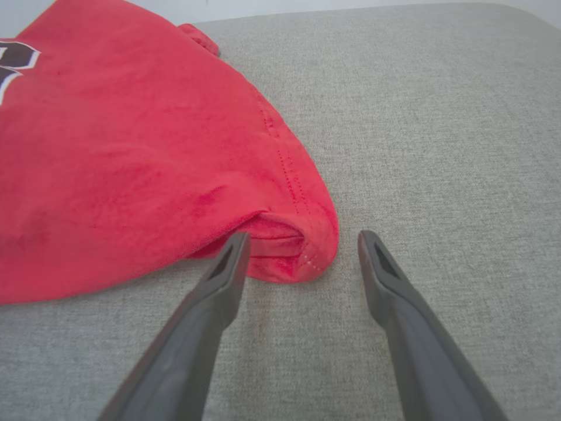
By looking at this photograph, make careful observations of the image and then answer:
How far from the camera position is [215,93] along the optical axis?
172 millimetres

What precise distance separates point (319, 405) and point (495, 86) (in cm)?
23.0

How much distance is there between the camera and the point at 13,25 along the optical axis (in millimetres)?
574

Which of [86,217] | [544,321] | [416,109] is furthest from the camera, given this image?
[416,109]

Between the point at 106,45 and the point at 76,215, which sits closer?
the point at 76,215

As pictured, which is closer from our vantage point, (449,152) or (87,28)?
(449,152)

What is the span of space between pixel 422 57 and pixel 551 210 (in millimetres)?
163

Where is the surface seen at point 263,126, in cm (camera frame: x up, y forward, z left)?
(4.6, 16.3, 0.8)

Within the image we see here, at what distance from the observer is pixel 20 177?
136 mm

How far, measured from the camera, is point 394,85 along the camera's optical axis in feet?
0.656

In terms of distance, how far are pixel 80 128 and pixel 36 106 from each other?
2.5cm

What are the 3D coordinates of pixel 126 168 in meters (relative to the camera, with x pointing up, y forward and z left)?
(0.018, 0.137, 0.068)

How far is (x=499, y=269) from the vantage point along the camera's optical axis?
4.37 inches

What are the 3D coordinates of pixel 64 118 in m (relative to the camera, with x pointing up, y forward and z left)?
(0.044, 0.151, 0.105)

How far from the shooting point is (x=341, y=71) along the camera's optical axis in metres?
0.221

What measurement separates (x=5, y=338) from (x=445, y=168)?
22.7cm

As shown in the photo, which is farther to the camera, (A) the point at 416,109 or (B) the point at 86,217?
(A) the point at 416,109

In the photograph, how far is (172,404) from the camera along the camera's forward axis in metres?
0.055

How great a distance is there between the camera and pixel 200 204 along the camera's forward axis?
0.425 feet

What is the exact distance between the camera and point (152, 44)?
189mm

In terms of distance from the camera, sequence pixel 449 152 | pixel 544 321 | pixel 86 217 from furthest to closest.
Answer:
pixel 449 152
pixel 86 217
pixel 544 321

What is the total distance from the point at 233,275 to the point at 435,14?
0.360 meters
